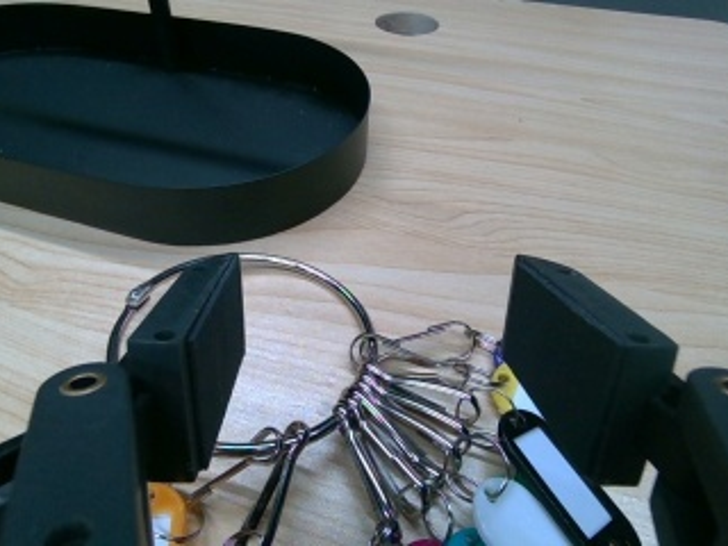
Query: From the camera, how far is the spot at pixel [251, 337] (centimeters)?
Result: 17.3 centimeters
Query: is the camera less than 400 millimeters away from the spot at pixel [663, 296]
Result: yes
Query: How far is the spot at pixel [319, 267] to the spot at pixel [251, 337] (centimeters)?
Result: 4.2 centimeters
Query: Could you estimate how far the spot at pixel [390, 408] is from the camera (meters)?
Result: 0.148 meters
